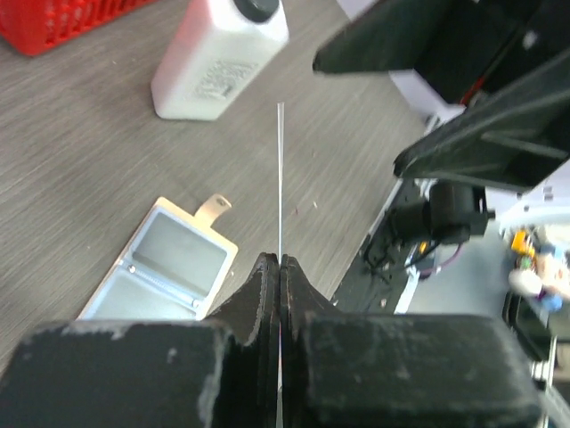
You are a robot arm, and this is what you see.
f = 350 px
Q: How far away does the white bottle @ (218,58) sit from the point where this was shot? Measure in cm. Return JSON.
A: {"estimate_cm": 29.6}
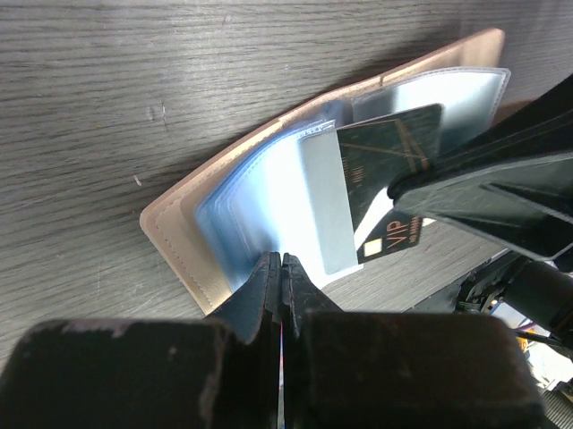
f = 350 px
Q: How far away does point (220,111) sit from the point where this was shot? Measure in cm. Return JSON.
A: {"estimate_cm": 11.1}
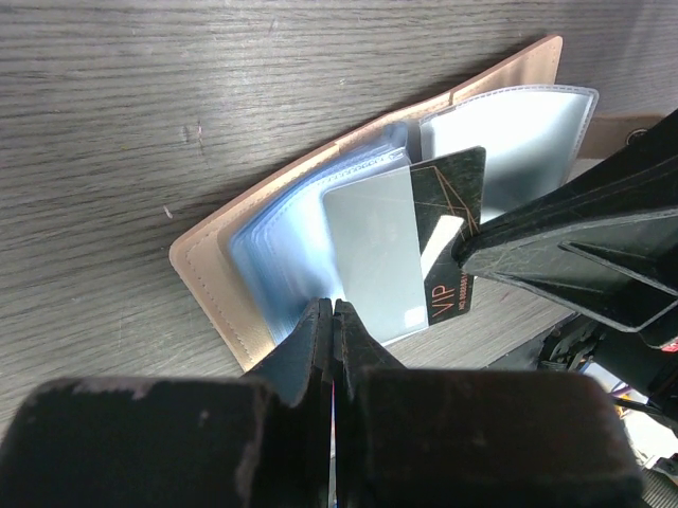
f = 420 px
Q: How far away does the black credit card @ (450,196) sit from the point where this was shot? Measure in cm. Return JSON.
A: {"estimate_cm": 14.2}
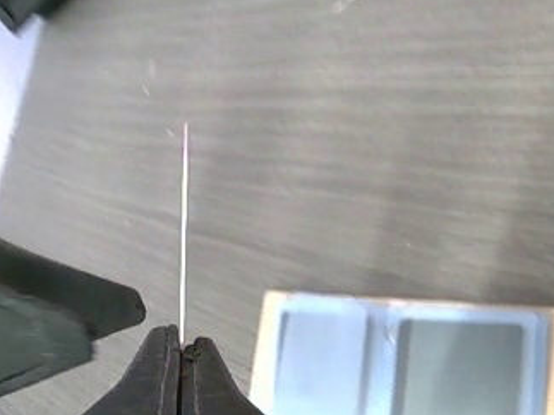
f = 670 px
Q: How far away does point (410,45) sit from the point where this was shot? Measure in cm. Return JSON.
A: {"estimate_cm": 33.8}
